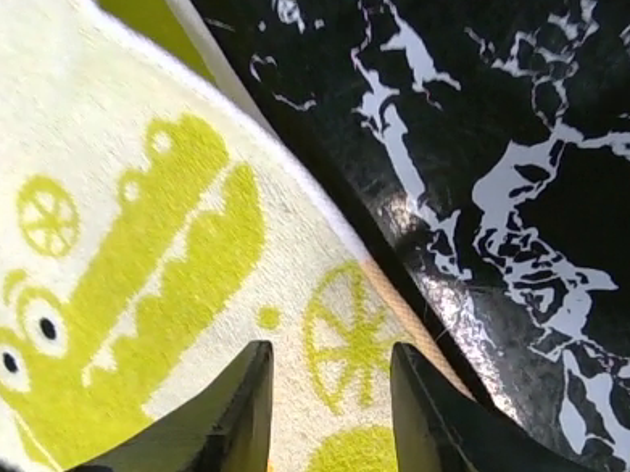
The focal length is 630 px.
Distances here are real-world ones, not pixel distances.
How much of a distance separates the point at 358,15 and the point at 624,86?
0.067 metres

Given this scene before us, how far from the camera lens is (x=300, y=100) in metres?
0.178

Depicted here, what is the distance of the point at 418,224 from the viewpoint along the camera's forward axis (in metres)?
0.170

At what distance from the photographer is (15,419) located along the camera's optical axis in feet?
0.914

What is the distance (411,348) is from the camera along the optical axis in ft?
0.458

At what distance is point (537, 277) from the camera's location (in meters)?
0.158

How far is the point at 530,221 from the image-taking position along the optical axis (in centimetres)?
15.6

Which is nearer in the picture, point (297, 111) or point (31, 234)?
point (297, 111)

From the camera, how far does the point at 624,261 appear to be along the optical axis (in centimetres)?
14.7

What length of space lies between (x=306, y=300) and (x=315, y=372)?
2.4 centimetres

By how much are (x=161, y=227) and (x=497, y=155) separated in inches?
4.24

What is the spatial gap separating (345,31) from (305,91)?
20 mm

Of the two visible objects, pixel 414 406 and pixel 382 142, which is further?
pixel 382 142

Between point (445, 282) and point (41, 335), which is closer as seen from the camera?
point (445, 282)

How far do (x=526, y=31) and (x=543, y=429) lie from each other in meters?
0.104

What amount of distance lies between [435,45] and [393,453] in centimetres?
11.6

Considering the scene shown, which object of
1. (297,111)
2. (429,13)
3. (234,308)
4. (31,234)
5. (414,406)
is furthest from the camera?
(31,234)

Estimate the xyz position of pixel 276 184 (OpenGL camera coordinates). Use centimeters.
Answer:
(-1.1, 1.4, -18.0)

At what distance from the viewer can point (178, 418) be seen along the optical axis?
0.098 m

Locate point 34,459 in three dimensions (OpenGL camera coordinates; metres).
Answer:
(-0.126, -0.101, -0.281)

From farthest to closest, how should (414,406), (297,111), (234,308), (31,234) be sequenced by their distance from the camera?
(31,234) → (234,308) → (297,111) → (414,406)

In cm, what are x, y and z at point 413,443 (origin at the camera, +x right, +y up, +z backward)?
(1.7, -3.6, -10.7)

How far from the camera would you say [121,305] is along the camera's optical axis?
0.225 m
